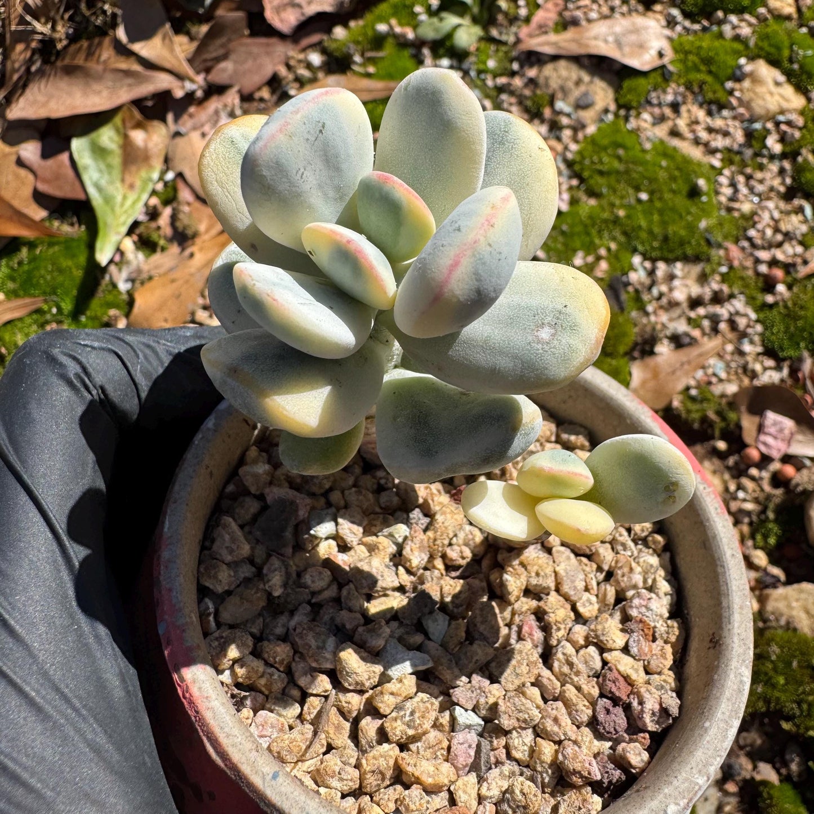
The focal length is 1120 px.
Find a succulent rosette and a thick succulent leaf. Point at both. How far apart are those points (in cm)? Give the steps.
Succulent rosette: pixel (391, 279), depth ≈ 13.9 cm
Thick succulent leaf: pixel (520, 336), depth ≈ 13.7 cm
Gap in the image plane ≈ 1.7 cm
Depth gap = 13.9 - 13.7 = 0.2 cm
Straight-line distance = √(gap in the image plane² + depth gap²) = √(1.7² + 0.2²) = 1.7 cm
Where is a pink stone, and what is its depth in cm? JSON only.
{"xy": [462, 751], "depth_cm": 17.4}
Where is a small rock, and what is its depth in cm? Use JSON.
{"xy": [426, 773], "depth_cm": 16.9}
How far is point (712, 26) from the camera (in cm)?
30.3
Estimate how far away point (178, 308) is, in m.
0.254
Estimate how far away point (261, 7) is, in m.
0.288
